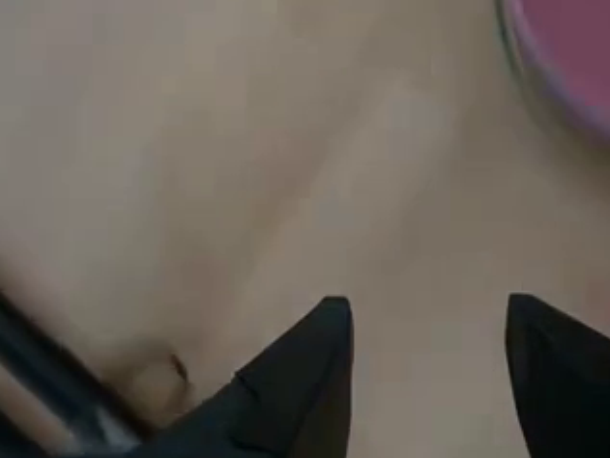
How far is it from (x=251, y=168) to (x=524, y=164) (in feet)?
0.47

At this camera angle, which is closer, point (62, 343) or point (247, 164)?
point (247, 164)

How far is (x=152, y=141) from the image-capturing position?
0.36 meters

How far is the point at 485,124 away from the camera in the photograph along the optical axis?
0.982 ft

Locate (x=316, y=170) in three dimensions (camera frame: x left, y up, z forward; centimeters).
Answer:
(-0.7, 3.1, 32.8)

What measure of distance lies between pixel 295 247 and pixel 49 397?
0.16 meters

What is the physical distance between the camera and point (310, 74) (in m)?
0.33

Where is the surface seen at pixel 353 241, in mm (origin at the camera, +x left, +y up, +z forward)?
(-26, -6, 322)

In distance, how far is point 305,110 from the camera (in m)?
0.33

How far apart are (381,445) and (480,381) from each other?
2.39 inches

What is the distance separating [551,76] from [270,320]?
197 millimetres

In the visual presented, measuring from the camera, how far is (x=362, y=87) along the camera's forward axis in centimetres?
32.0

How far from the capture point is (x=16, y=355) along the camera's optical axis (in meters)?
0.37

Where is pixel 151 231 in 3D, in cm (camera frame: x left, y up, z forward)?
(8.5, -0.1, 36.0)

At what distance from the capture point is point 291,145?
0.33 meters

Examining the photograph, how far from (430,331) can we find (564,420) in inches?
9.28

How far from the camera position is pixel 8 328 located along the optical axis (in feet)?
1.23

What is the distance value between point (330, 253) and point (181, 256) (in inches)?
3.36

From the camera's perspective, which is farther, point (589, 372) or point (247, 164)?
point (247, 164)

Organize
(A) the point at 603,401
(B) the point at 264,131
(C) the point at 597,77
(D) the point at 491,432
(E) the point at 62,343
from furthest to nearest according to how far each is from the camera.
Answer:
(E) the point at 62,343 > (B) the point at 264,131 > (D) the point at 491,432 > (C) the point at 597,77 > (A) the point at 603,401

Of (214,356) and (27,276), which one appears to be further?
(27,276)

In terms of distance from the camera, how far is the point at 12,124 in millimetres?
390

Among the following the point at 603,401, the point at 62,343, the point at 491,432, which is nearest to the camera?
the point at 603,401
